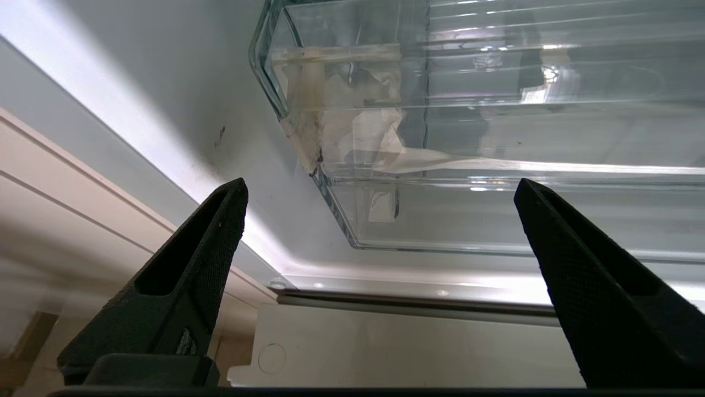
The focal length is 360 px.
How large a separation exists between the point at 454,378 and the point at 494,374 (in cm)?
2.6

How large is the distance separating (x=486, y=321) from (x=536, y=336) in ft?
0.107

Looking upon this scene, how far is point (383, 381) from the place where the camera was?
0.799ft

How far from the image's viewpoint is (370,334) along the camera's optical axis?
0.834ft

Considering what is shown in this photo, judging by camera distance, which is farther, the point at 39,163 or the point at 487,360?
the point at 487,360

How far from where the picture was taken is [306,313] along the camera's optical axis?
0.265 metres

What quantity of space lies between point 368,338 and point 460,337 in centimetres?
6.3

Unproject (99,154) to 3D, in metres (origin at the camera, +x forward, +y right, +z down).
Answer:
(0.123, -0.088, -0.013)

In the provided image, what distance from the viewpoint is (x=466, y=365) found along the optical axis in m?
0.237

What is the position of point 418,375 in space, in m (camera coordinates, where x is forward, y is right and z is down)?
(0.239, 0.042, 0.122)

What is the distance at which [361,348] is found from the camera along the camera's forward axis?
9.85 inches

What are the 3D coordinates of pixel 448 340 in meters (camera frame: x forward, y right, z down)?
(0.246, 0.064, 0.101)

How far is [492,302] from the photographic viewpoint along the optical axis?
0.819 feet

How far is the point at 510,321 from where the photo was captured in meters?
0.246

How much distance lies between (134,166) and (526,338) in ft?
0.813

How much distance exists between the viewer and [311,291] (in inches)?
10.63

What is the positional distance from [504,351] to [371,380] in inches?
3.59

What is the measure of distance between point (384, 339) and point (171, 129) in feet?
0.649

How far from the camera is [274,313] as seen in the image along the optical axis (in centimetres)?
26.9
